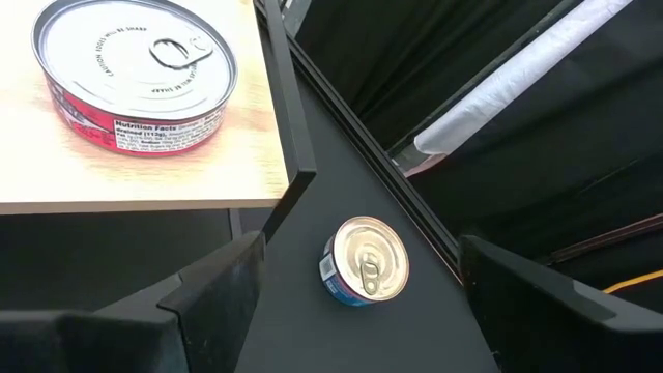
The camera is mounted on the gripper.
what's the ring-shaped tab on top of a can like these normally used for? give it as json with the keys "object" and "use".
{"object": "pull tab", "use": "opening the can"}

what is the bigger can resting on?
the bigger can is on a light wooden surface.

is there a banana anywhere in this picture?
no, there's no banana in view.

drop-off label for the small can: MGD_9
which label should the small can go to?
MGD_9

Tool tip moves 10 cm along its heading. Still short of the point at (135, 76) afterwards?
No

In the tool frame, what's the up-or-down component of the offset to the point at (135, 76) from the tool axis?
Up 5.0 cm

